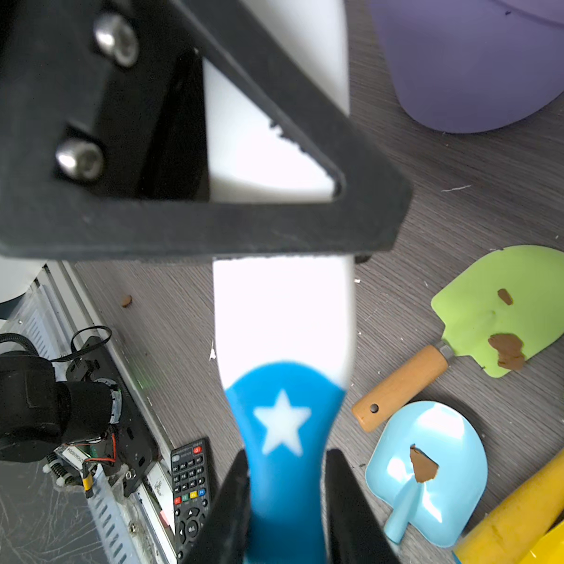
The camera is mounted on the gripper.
- In which lateral direction, left or right, does the lilac bucket seen at [482, 59] sit relative to the gripper?
- right
- State the distance between the gripper fingertips and the blue starred handle seen at [285, 400].
- 3.5 centimetres
- In the direction the gripper is pointing, how far off is the lilac bucket seen at [482, 59]?
- 18.9 centimetres
